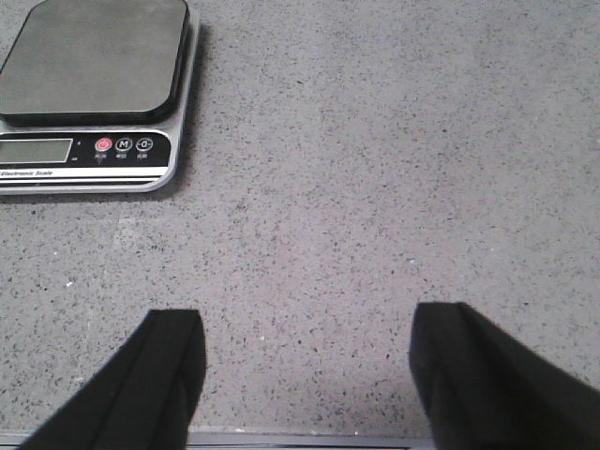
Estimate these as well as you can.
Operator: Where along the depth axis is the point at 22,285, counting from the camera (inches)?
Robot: 11.8in
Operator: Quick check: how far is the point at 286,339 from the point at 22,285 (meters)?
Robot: 0.174m
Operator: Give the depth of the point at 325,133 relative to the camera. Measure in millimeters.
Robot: 366mm
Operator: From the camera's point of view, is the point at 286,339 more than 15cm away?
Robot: yes
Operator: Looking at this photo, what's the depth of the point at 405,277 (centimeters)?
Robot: 29.7cm
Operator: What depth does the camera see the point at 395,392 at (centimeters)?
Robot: 25.9cm
